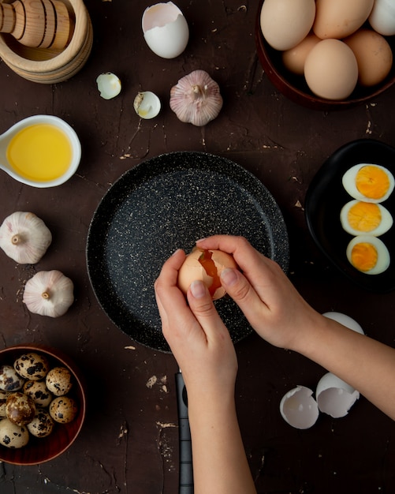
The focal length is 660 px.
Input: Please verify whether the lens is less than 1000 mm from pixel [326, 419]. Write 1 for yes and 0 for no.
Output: 1
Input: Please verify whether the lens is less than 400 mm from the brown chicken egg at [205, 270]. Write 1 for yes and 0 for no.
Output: 0
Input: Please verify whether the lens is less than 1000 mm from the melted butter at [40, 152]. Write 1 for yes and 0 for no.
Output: 1
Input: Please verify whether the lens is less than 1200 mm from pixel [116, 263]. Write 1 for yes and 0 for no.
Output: 1
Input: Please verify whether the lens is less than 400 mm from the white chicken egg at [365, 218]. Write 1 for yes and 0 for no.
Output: 0
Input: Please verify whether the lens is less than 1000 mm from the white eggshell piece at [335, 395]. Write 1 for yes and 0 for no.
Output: 1
